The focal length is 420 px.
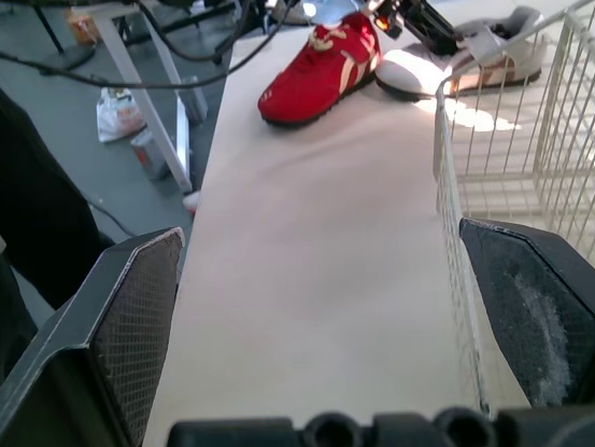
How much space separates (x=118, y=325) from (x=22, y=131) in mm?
787

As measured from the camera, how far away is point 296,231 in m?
0.342

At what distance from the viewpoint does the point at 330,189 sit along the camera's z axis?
0.369 m

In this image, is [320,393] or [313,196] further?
[313,196]

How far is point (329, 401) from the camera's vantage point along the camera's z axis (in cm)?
24.3

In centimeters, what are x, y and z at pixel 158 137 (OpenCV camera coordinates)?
(-45.6, -28.2, 136.4)

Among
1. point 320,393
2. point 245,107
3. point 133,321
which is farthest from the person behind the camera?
point 245,107

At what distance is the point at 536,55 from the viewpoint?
1.254ft

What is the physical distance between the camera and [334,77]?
0.431 m

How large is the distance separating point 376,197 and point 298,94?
14.7 cm

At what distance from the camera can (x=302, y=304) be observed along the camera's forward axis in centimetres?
29.2

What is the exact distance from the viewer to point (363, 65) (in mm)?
440

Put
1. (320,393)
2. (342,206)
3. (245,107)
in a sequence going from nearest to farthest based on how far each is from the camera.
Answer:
(320,393) < (342,206) < (245,107)

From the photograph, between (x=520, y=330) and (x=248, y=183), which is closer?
(x=520, y=330)

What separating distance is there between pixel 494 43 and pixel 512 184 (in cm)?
13.5

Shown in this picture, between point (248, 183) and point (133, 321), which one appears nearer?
point (133, 321)

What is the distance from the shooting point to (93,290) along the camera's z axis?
67 millimetres

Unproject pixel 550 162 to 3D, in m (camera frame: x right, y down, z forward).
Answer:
(0.184, -0.045, 0.306)

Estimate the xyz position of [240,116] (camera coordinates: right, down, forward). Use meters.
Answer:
(-0.067, -0.123, 0.484)

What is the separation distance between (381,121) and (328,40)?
0.324 feet

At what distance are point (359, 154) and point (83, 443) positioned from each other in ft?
1.177

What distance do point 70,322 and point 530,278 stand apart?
0.250 feet

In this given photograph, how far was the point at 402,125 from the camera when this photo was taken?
16.32 inches
